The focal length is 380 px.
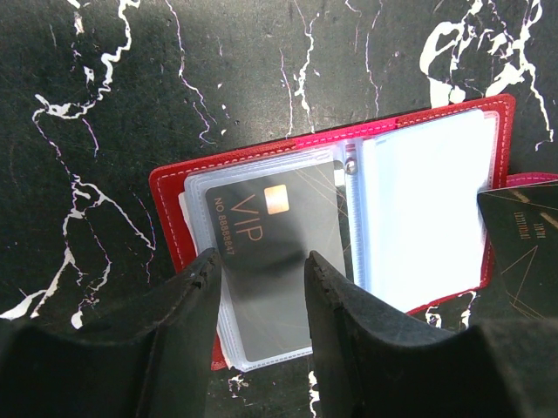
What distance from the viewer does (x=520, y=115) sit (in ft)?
0.577

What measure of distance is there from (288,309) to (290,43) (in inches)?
4.23

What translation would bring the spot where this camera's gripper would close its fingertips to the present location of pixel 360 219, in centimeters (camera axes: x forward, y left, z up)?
(1.4, -4.2, 1.4)

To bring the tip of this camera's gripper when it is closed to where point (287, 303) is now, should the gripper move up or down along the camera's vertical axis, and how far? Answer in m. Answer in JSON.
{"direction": "down", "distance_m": 0.022}

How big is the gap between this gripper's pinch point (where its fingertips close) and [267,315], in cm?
3.1

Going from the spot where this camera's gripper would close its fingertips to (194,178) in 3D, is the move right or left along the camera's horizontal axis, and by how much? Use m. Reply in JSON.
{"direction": "left", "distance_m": 0.024}

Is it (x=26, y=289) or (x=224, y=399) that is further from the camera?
(x=224, y=399)

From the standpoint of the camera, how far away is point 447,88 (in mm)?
160

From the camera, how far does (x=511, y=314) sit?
238 mm

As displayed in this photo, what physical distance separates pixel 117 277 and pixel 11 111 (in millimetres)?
73

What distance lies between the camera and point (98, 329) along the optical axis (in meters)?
0.069

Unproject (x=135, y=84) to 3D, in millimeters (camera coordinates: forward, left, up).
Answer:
(127, 49, 42)

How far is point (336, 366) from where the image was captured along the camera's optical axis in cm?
7.8

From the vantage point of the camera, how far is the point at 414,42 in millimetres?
148

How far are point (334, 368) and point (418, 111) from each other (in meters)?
0.119

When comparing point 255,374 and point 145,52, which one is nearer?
point 145,52

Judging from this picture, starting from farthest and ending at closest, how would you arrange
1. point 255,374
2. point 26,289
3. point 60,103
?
1. point 255,374
2. point 26,289
3. point 60,103

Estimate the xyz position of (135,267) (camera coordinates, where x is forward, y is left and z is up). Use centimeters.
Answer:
(15.5, 6.0, -2.5)

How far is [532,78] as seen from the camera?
0.169m

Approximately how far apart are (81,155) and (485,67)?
165mm

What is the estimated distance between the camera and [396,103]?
156 mm

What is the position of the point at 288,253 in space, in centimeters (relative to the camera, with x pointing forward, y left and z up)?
(15.5, -0.4, -1.8)

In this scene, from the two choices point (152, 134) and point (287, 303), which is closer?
point (152, 134)

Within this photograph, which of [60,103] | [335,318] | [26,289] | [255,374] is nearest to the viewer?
[335,318]

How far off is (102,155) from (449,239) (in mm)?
158

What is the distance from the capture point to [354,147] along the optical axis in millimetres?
153
